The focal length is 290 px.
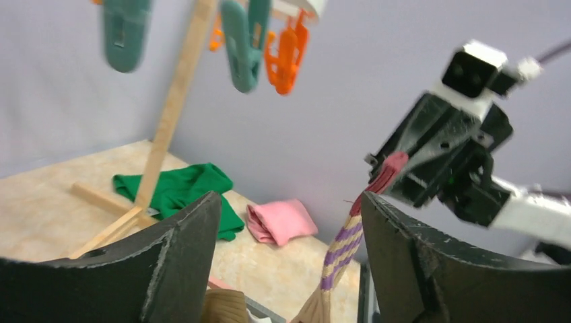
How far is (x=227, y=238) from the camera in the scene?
62.0 cm

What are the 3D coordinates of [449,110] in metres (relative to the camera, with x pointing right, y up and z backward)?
(0.149, 0.048, -0.270)

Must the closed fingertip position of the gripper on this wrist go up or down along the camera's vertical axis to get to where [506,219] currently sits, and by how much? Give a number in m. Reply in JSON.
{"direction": "down", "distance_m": 0.055}

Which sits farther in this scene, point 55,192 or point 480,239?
point 480,239

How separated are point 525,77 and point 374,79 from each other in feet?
1.555

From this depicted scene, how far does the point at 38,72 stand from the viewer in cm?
51.0

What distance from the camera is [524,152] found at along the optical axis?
662mm

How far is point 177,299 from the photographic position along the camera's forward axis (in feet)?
0.303

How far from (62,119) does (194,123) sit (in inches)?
13.64

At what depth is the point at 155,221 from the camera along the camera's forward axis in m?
0.552

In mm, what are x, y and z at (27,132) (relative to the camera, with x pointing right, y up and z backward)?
(-492, 55, -538)

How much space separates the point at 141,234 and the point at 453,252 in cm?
9.0

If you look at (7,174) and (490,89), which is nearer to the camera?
(490,89)

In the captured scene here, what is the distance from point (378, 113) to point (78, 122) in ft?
2.276

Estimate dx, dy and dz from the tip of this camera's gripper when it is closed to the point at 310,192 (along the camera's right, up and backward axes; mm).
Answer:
(57, -71, -690)

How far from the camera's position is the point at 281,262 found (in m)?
0.645

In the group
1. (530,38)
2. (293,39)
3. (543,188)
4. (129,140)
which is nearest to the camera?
(293,39)

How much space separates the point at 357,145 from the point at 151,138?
2.025 feet

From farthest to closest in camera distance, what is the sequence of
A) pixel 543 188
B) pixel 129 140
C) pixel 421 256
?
pixel 129 140, pixel 543 188, pixel 421 256

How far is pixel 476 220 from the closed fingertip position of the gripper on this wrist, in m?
0.317

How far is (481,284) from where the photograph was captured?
0.181ft

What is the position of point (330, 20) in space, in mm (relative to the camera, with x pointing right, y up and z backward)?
(100, 346, -710)

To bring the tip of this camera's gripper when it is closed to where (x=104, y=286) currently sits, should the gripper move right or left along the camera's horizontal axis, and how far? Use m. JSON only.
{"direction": "left", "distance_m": 0.036}

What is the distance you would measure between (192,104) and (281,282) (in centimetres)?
57.5

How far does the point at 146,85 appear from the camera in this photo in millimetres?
765

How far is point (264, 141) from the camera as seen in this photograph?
2.756 ft

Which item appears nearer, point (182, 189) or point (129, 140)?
point (182, 189)
